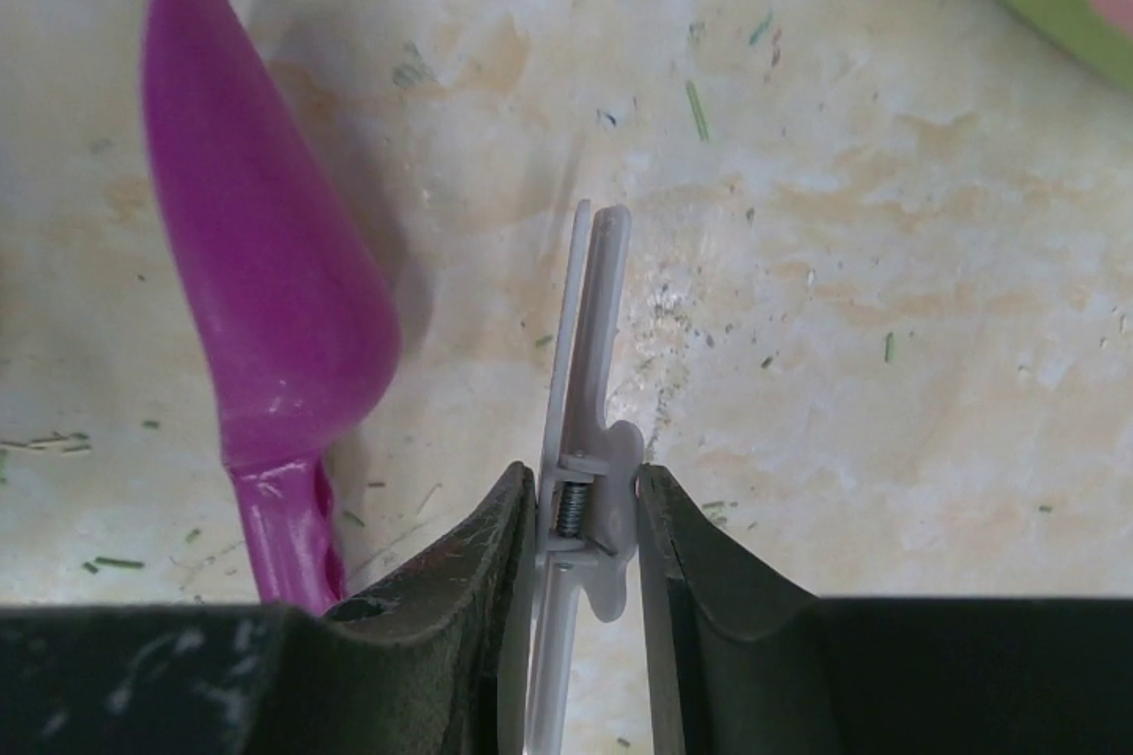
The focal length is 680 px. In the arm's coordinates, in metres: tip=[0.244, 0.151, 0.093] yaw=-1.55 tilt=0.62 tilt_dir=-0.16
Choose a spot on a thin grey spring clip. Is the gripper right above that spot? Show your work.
Thin grey spring clip: pixel (592, 346)
Where the gripper would land: (596, 475)
Offset right in the picture ≈ 0.002 m
Offset up in the picture ≈ 0.025 m
Picture right, in the arm's axes = (cos(yaw), sin(yaw)) = (cos(-1.55), sin(-1.55)) = (0.021, -1.000)
Picture up, in the arm's axes = (-sin(yaw), cos(yaw)) = (1.000, 0.021)
Move = offset right × picture right + offset up × picture up = 0.002 × (0.021, -1.000) + 0.025 × (1.000, 0.021) = (0.025, -0.001) m
New position = tip + move = (0.244, 0.151) + (0.025, -0.001) = (0.269, 0.150) m
Length of the move = √(0.025² + (-0.001)²) = 0.025 m
Lined up (within 0.02 m)? 0.025 ≥ 0.02, so no
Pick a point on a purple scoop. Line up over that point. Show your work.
Purple scoop: pixel (262, 283)
Where the gripper would land: (596, 475)
Offset right in the picture ≈ -0.072 m
Offset up in the picture ≈ 0.040 m
Picture right, in the arm's axes = (cos(yaw), sin(yaw)) = (cos(-1.55), sin(-1.55)) = (0.021, -1.000)
Picture up, in the arm's axes = (-sin(yaw), cos(yaw)) = (1.000, 0.021)
Move = offset right × picture right + offset up × picture up = -0.072 × (0.021, -1.000) + 0.040 × (1.000, 0.021) = (0.038, 0.073) m
New position = tip + move = (0.244, 0.151) + (0.038, 0.073) = (0.282, 0.224) m
Length of the move = √(0.038² + 0.073²) = 0.082 m
Lined up already (within 0.02 m)? 0.082 ≥ 0.02, so no
